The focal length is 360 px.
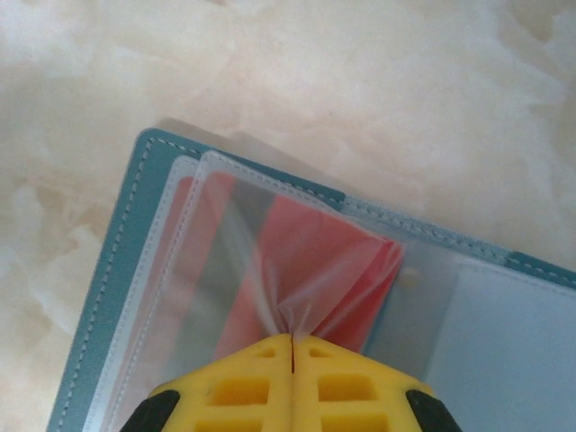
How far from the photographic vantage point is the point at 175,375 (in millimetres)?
103

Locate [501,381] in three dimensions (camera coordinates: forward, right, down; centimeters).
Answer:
(9.5, 5.8, 4.4)

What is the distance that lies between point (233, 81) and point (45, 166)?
6.2cm

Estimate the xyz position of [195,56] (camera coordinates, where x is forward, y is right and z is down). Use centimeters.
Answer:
(10.0, -2.6, -4.6)

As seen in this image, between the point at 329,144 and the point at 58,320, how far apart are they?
97 millimetres

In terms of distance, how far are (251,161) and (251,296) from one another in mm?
38

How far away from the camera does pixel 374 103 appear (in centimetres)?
9.6

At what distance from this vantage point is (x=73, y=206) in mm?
105

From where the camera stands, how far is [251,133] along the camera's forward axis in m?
0.099

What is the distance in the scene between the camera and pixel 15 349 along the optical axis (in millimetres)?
108

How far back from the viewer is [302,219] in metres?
0.098

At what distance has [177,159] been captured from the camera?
0.331 ft

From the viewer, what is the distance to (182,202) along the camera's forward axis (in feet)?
0.331

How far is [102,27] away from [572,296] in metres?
0.151

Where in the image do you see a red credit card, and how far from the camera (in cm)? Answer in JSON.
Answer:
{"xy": [315, 243], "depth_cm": 9.8}
